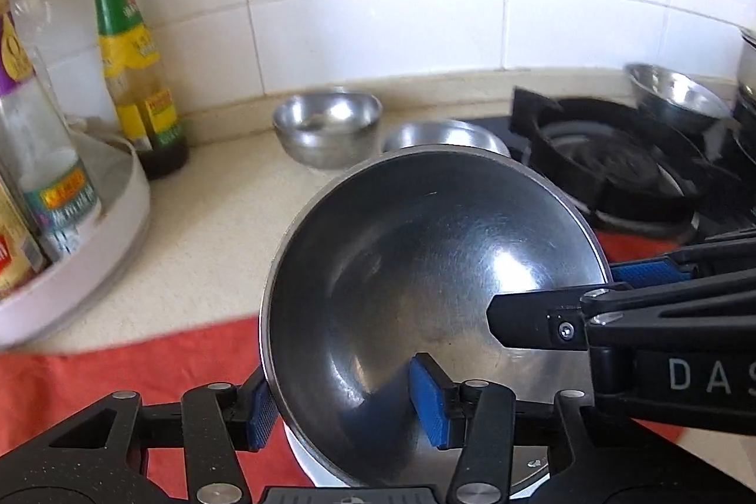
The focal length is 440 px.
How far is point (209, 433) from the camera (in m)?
0.08
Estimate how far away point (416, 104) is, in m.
0.55
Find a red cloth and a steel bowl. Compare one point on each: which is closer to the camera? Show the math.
Red cloth: pixel (8, 398), depth: about 24.8 cm
Steel bowl: pixel (311, 138), depth: about 39.9 cm
Compare the depths: 24.8 < 39.9
Closer to the camera: red cloth
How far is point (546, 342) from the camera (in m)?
0.12
